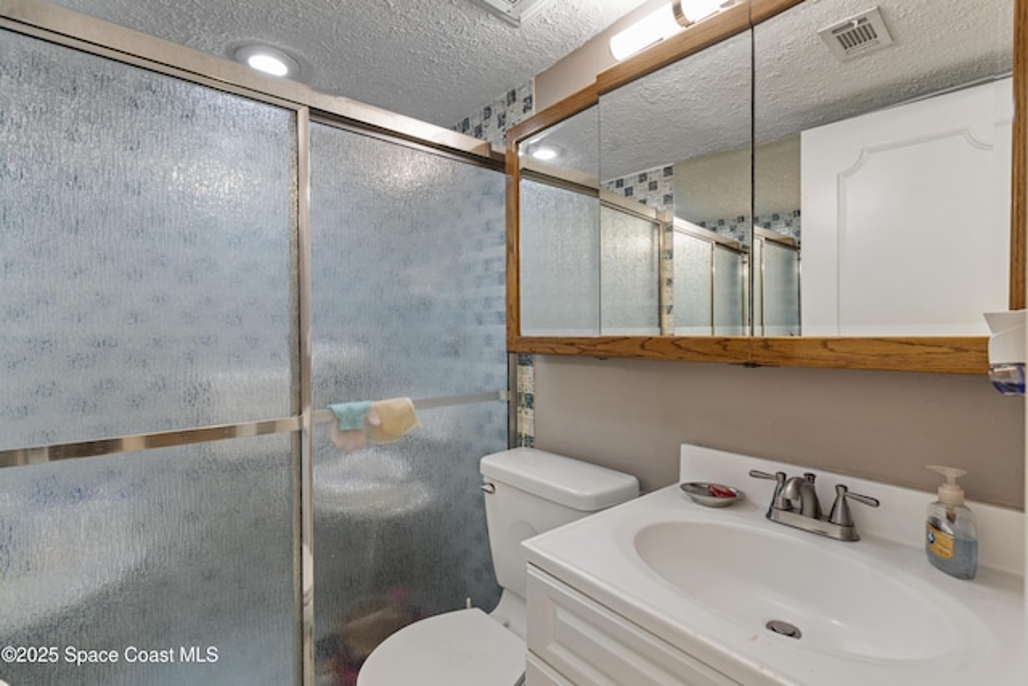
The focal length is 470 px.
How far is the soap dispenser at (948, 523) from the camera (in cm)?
77.5
